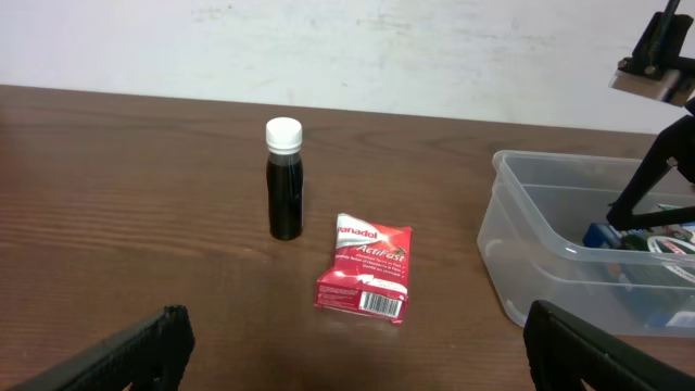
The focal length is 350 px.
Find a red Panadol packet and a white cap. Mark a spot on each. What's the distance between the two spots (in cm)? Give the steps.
Red Panadol packet: pixel (365, 267), depth ≈ 27.5 cm
White cap: pixel (285, 135), depth ≈ 28.3 cm
Difference across the image ≈ 12.3 cm
Depth difference = 28.3 − 27.5 = 0.8 cm
Distance = √(difference across the image² + depth difference²) = √(12.3² + 0.8²) = 12.3 cm
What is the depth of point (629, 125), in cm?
63.5
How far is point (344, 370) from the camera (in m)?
0.24
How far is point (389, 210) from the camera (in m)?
0.39
